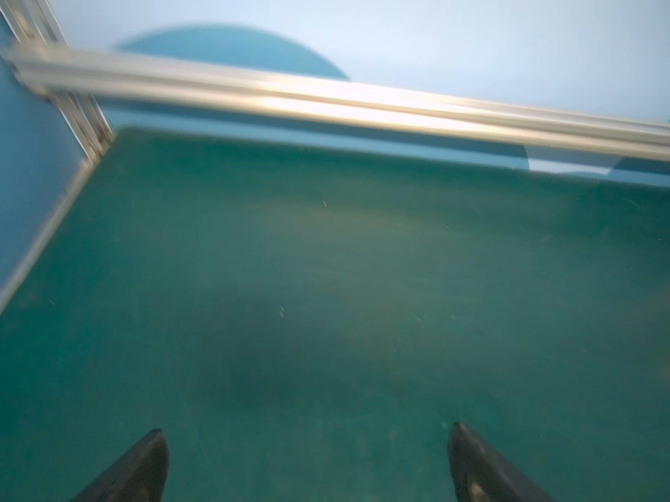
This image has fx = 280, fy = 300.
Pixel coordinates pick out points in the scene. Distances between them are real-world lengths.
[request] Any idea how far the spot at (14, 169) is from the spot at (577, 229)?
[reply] Approximately 67.4 cm.
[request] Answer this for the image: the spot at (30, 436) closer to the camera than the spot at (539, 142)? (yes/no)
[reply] yes
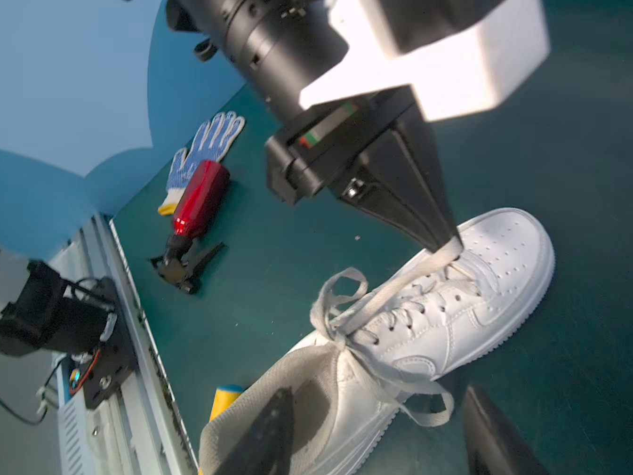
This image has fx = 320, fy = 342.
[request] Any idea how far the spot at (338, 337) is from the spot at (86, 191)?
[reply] Approximately 70.9 cm.
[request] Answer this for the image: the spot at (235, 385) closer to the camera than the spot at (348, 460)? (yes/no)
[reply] no
